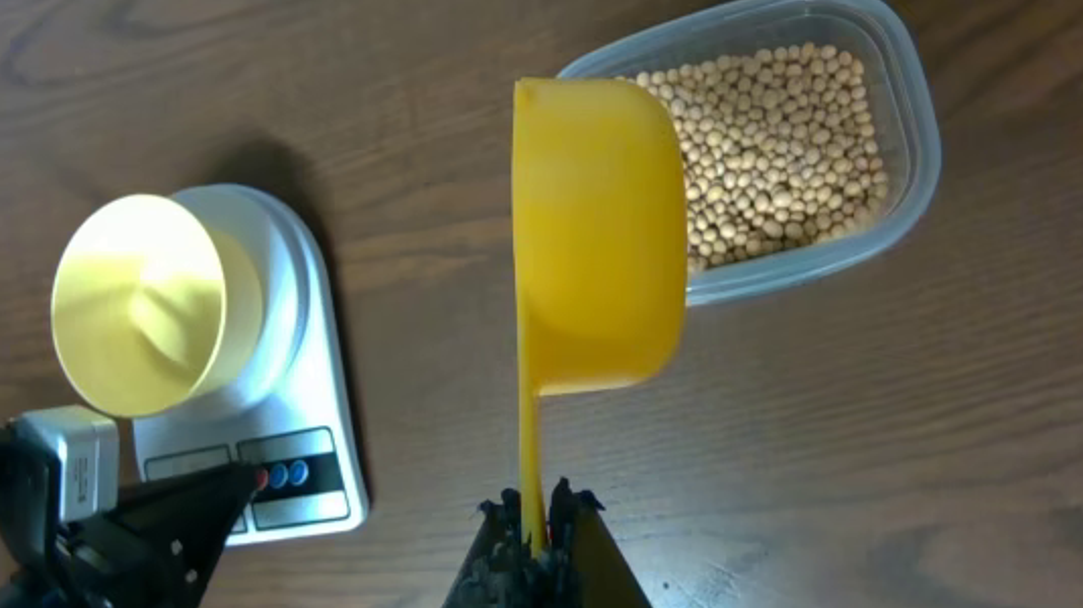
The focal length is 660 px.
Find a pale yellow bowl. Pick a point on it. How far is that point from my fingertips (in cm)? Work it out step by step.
Where the fingertips would meet: pixel (521, 558), depth ≈ 9.5 cm
Pale yellow bowl: pixel (157, 296), depth ≈ 39.6 cm
Ahead = object depth − fingertip depth = 39.6 − 9.5 = 30.1 cm
Right of the fingertips ≈ -22.1 cm
Down from the fingertips ≈ -4.7 cm
Total distance = √(ahead² + right² + down²) = √(30.1² + (-22.1)² + (-4.7)²) = 37.6 cm
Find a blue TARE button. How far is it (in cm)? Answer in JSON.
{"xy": [278, 473], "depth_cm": 38.9}
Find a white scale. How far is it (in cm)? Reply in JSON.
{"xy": [274, 422], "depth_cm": 38.8}
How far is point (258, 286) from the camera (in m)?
0.368
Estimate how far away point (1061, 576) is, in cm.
29.0
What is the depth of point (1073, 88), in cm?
30.0
